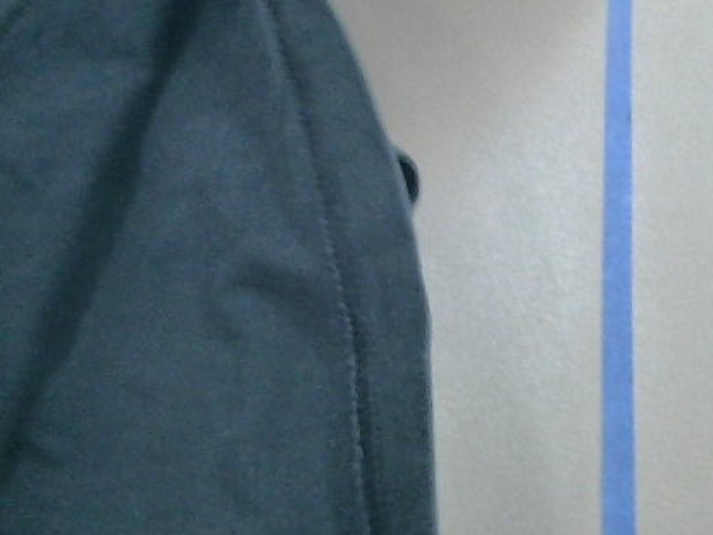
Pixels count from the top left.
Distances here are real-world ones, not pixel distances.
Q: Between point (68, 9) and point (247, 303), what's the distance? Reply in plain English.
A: About 10.6 cm apart.
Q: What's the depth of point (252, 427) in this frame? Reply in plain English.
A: Looks like 19.7 cm.
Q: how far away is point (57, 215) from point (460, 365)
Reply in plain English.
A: Just about 11.9 cm.
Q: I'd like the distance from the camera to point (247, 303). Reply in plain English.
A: Close to 21.0 cm.
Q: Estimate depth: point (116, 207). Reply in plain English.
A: Roughly 22.0 cm.
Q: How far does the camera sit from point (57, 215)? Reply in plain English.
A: 21.2 cm, roughly.
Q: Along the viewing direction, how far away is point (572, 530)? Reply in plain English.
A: Roughly 21.4 cm from the viewpoint.
